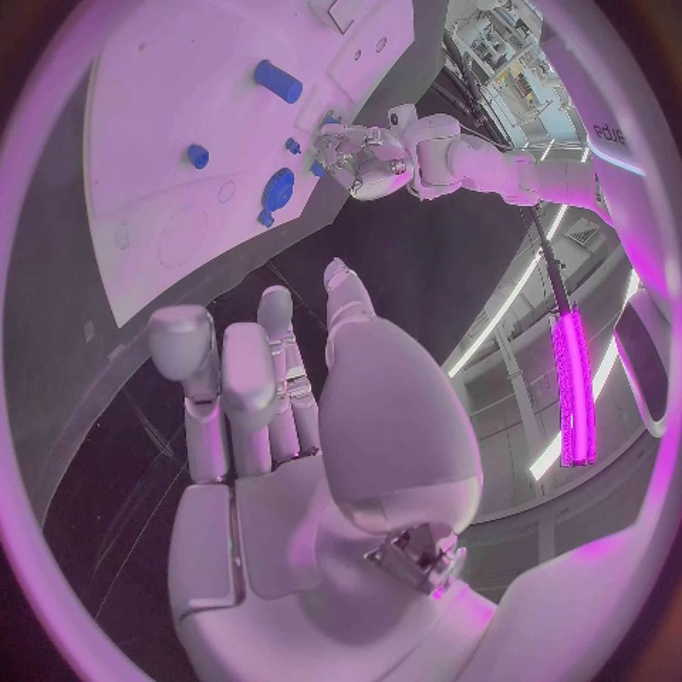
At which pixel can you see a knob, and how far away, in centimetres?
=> (277, 189), 23.2 centimeters
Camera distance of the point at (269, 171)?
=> 20.4 centimeters.
